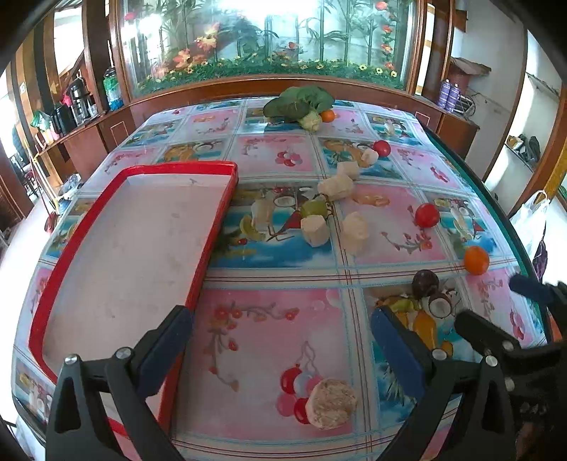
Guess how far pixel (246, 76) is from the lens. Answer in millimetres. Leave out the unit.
931
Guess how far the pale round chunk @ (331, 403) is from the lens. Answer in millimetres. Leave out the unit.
103
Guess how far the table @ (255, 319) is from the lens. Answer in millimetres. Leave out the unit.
164
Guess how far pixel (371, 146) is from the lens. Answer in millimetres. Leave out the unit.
349
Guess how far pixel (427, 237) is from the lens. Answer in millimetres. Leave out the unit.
218
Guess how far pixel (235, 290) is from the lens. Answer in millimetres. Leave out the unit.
180
